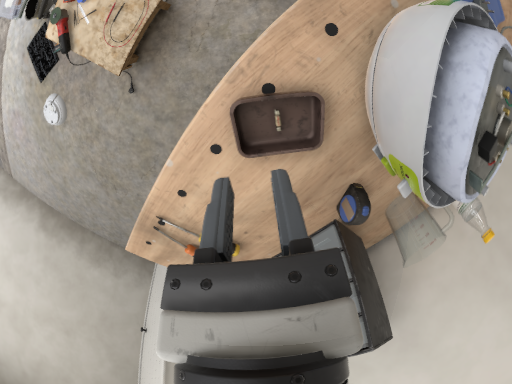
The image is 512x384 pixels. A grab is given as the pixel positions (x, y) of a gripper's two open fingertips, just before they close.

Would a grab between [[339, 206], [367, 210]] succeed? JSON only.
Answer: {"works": true}

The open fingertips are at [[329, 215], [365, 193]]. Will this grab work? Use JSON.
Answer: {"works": false, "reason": "slips"}

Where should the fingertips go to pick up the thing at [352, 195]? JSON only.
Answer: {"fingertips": [[336, 217], [371, 197]]}

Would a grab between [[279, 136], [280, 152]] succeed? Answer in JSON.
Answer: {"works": true}

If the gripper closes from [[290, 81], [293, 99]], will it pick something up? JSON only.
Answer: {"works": true}

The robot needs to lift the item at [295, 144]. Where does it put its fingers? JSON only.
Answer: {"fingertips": [[280, 107], [283, 75]]}

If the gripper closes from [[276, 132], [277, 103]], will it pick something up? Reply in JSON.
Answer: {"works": true}

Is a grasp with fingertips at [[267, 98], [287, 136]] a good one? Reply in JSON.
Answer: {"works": false, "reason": "blocked"}

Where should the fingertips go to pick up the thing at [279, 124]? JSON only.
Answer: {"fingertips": [[266, 118], [288, 118]]}

